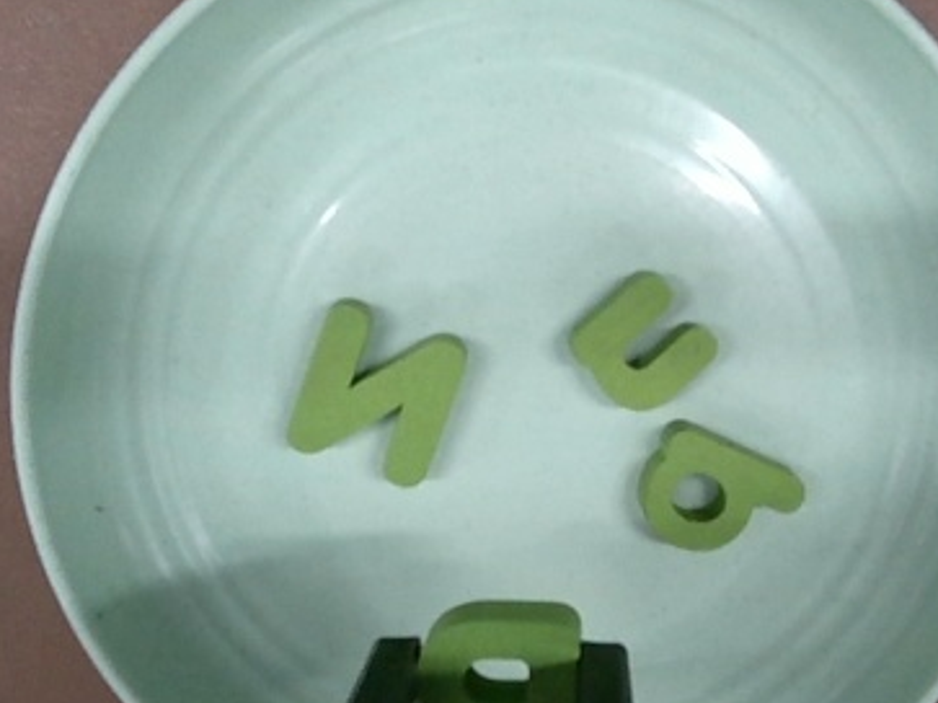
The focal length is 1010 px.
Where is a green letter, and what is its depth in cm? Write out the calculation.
Pixel: (342, 401)
Edge pixels: (309, 369), (446, 417)
Size in the image = sqrt((446 - 309)^2 + (417 - 369)^2) = 145 px
True size ≈ 2.9 cm
Distance = focal length * true size / size in the image = 1010 * 2.9 / 145 = 20.2 cm
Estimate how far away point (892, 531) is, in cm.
21.2
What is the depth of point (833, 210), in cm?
20.4
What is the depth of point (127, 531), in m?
0.20
